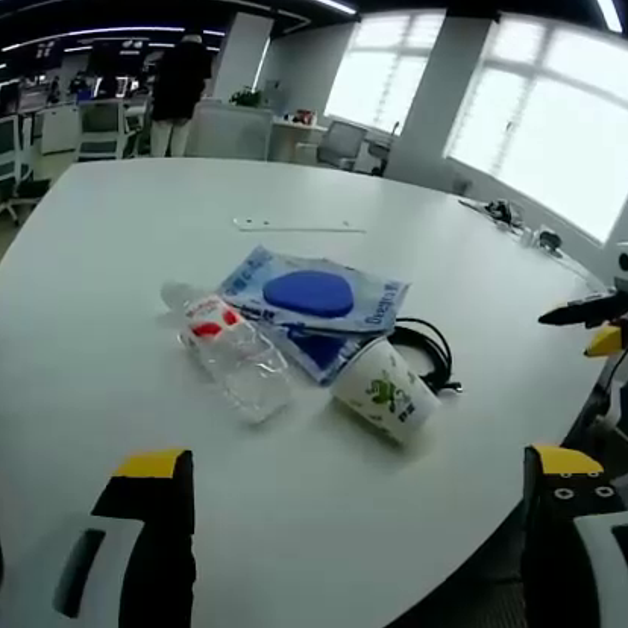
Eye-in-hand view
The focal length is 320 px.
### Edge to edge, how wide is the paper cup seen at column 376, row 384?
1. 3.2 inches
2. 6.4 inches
1.

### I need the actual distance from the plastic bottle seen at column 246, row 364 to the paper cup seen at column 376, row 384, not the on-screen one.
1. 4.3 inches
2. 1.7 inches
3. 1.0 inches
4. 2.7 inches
1.

